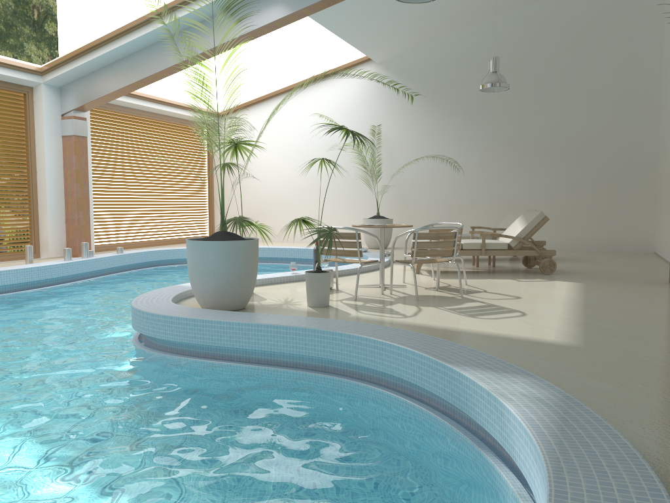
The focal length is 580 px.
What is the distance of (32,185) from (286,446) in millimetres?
9139

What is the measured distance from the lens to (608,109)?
11.4m

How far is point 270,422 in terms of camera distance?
129 inches

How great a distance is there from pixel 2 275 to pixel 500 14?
404 inches

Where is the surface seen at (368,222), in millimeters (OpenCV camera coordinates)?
(713, -616, 12276)

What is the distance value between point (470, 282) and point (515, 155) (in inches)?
235

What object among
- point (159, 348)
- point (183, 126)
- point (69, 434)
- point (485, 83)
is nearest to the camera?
point (69, 434)

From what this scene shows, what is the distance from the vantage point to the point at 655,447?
231 centimetres

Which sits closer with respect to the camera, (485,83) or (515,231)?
(515,231)

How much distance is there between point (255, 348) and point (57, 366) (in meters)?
1.51

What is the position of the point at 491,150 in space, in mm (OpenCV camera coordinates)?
(3322, -2152, 12350)

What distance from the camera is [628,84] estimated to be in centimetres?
1124

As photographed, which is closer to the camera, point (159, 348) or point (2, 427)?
point (2, 427)

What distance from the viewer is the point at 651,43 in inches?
435

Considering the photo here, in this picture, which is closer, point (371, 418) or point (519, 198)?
point (371, 418)

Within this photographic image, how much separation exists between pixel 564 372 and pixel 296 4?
274 inches

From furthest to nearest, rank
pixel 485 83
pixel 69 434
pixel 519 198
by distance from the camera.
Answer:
pixel 519 198 > pixel 485 83 > pixel 69 434

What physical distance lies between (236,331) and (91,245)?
25.9 ft

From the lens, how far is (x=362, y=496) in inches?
95.9

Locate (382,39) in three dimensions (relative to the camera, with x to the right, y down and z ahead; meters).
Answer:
(0.96, -4.28, 11.75)

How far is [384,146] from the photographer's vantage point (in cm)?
1328

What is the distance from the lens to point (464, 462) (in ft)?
9.02

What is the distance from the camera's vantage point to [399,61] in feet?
42.6
